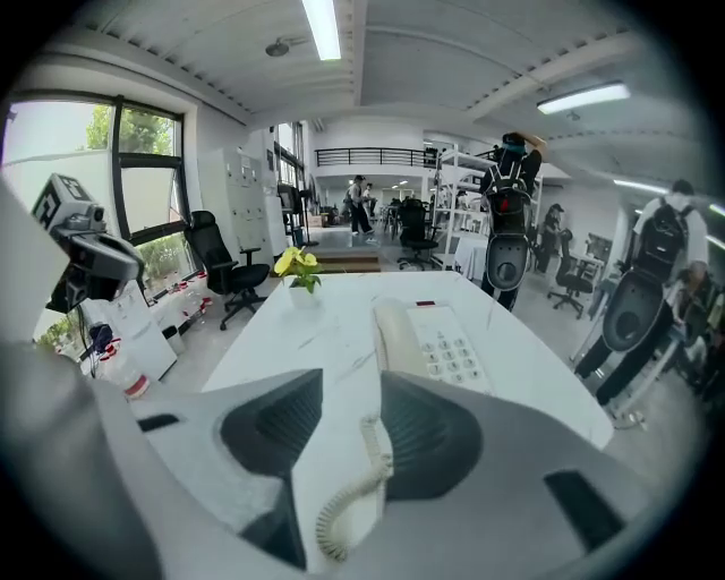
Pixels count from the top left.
Please compute the straight-line distance between pixel (230, 196) and pixel (219, 159). Use metres. Roughly is fine.
0.5 meters
Please compute the straight-line distance between pixel (503, 301) and pixel (218, 207). Use metres. Roughly is fine.
3.2 meters
Please compute the straight-line distance between pixel (472, 352) and pixel (279, 212). Use metres. Roughly is fine.
3.3 meters
Quick one: depth of pixel (358, 270), in metres? Roughly is fine.
2.7 meters
Tell me how far into the scene pixel (279, 212) sits, measured from the camera. Use metres. Roughly is fine.
2.8 meters
